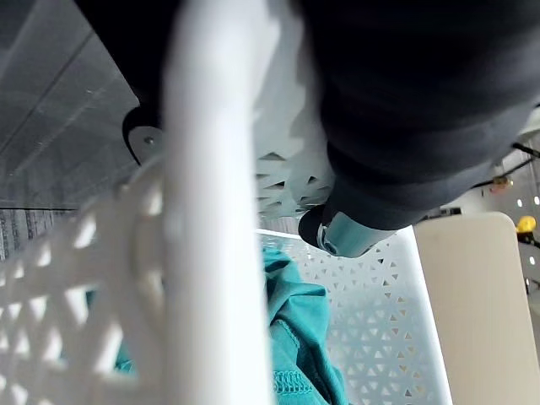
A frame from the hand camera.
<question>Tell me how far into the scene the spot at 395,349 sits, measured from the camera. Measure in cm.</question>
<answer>20.5 cm.</answer>
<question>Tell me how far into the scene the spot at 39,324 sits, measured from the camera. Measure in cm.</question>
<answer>7.2 cm.</answer>
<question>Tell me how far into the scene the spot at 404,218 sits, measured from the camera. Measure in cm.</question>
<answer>8.2 cm.</answer>
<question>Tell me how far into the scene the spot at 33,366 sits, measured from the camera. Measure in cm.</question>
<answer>7.1 cm.</answer>
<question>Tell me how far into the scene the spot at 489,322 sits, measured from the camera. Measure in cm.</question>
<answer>37.3 cm.</answer>
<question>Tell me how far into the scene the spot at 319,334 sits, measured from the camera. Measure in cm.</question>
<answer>18.3 cm.</answer>
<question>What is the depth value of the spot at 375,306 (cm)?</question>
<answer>Roughly 22.0 cm from the viewpoint.</answer>
